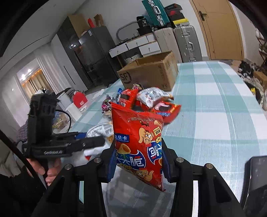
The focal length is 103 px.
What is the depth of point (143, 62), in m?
0.419
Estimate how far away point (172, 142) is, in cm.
17.2
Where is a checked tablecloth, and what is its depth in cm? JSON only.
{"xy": [217, 117], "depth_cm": 16.6}
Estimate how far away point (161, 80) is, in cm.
28.8
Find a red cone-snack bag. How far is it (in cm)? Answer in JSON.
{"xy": [138, 143], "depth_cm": 8.7}
